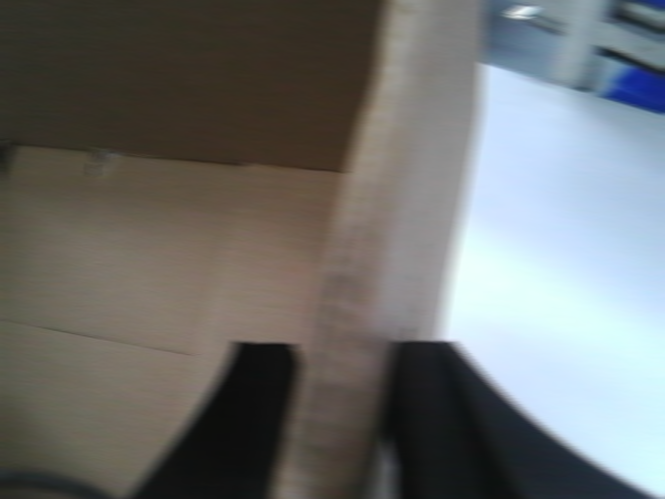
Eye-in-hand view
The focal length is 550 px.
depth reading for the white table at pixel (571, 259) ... 578 mm
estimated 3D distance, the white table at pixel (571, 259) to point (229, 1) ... 493 mm
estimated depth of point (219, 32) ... 218 mm
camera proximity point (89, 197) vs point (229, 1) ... Point (229, 1)
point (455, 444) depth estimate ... 80 mm
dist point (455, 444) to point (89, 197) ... 373 mm
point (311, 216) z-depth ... 350 mm
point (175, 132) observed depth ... 334 mm
